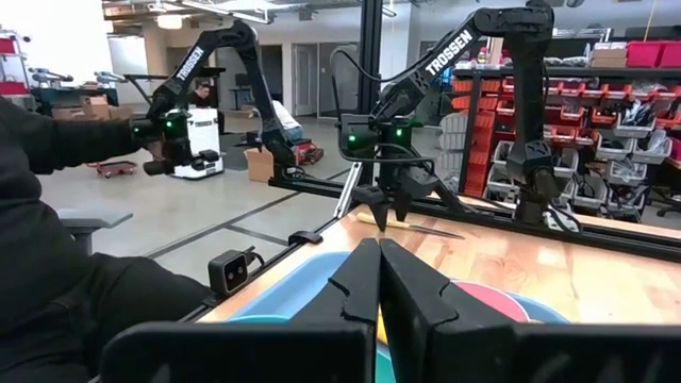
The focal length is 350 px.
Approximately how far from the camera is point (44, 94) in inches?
142.65

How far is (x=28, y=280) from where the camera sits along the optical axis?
41.7 cm

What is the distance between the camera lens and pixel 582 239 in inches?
23.66

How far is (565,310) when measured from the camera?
43.4cm

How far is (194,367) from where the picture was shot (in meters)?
0.03

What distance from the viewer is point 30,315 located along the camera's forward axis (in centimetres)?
41.3

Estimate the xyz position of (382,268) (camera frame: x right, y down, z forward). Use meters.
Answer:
(0.010, 0.019, 0.084)

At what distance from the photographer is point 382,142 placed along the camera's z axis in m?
0.62

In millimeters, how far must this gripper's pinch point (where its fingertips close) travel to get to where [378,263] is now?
26

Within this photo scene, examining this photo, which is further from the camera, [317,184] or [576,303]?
[317,184]

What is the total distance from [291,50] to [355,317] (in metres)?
4.94

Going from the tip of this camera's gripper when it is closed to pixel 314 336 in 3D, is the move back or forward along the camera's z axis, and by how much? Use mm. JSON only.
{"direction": "back", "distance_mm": 75}

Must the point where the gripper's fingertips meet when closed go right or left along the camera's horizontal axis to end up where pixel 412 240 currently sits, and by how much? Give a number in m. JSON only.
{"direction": "right", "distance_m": 0.114}

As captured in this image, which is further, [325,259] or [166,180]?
[166,180]

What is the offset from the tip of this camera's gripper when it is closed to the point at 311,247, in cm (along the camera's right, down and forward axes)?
(-6.2, 7.3, 46.3)

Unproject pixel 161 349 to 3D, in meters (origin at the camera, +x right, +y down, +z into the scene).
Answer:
(-0.018, 0.016, 0.034)

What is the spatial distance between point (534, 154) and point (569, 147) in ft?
4.71

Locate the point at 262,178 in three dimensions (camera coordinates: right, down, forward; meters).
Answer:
(-0.770, -0.137, 3.325)

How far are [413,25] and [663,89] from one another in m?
3.19

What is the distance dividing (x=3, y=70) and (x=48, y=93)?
36.8 centimetres

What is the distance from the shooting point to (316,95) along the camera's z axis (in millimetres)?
4687

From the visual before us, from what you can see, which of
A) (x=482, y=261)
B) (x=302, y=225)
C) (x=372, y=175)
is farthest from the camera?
(x=302, y=225)

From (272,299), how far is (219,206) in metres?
2.47

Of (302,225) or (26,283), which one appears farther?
(302,225)

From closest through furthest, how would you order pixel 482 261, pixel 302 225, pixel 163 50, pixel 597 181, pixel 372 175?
1. pixel 482 261
2. pixel 372 175
3. pixel 597 181
4. pixel 302 225
5. pixel 163 50

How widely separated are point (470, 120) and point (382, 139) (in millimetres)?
1838

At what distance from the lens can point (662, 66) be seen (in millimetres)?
1529
